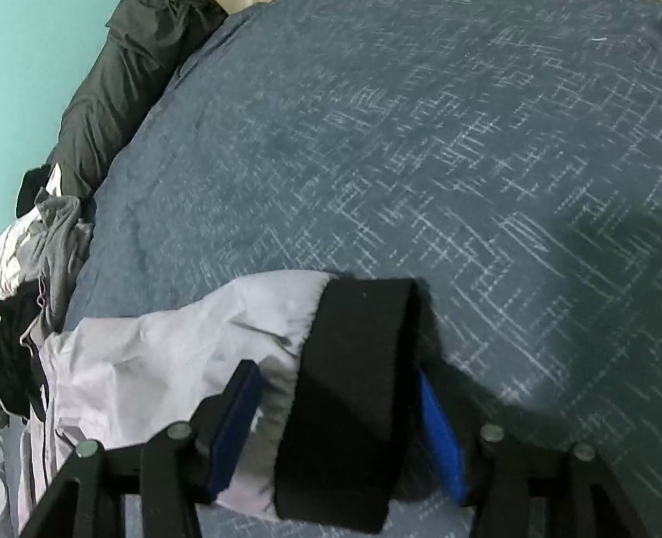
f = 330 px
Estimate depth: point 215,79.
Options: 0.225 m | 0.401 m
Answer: 0.401 m
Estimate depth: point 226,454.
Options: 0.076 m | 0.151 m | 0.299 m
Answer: 0.076 m
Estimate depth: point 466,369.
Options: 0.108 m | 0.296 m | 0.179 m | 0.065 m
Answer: 0.108 m
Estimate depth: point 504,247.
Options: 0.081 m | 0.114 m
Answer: 0.114 m
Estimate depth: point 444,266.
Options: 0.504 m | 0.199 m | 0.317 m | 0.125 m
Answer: 0.125 m
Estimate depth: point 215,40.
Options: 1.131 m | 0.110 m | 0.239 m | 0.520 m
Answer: 0.520 m
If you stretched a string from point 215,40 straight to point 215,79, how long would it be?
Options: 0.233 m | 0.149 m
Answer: 0.233 m
